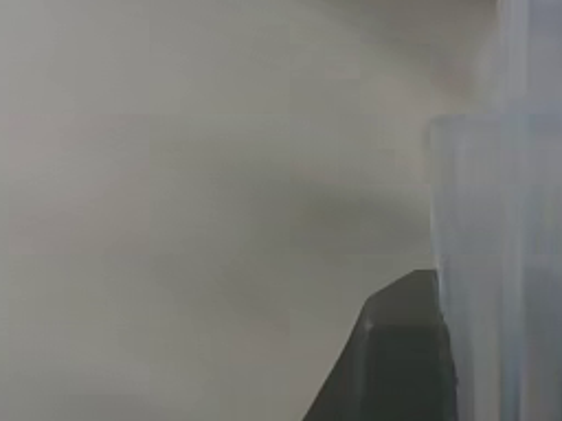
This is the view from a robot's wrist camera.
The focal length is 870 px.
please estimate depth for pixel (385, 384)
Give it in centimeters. ~7.0 cm.
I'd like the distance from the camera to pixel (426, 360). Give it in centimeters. ~7.1 cm.
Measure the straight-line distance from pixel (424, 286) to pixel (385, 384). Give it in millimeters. ~13 mm.
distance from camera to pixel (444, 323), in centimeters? ~7.8 cm.
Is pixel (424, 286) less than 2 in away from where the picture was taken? Nope.
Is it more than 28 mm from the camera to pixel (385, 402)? Yep.
